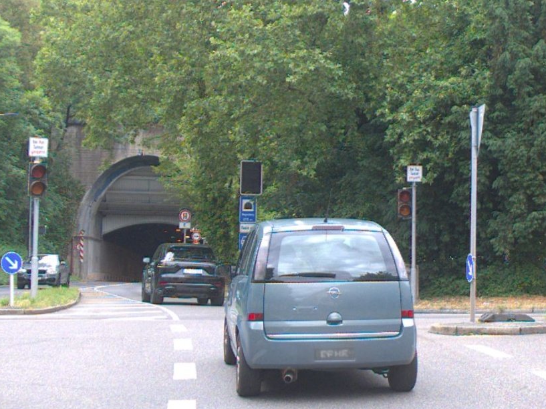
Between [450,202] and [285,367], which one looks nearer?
[285,367]

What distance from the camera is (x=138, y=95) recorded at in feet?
143

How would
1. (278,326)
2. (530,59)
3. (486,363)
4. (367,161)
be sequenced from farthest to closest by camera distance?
(367,161) → (530,59) → (486,363) → (278,326)

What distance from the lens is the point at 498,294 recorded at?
1169 inches

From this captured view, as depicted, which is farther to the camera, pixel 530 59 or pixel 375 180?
pixel 375 180

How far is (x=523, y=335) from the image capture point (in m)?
15.3

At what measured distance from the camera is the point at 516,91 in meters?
26.9

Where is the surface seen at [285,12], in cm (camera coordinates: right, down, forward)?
(34, -493, 2910)

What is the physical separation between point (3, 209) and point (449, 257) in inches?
1583

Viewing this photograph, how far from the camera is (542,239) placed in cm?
2887

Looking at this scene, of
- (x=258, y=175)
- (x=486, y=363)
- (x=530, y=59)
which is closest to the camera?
(x=486, y=363)

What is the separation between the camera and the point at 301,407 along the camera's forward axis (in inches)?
367

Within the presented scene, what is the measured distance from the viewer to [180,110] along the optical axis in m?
43.8

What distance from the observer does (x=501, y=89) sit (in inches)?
1088

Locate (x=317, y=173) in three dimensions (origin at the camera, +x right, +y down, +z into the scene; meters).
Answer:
(1.31, -0.85, 31.21)

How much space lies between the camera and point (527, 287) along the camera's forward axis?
29.6 metres

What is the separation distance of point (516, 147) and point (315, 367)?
1896 centimetres

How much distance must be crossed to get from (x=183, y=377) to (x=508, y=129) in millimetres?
18241

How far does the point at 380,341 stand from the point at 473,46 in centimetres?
2175

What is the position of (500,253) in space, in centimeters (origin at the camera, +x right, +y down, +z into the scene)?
(603, 124, 2824)

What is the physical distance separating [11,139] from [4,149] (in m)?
2.23

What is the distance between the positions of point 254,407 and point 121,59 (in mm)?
36448

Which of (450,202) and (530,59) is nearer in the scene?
(530,59)
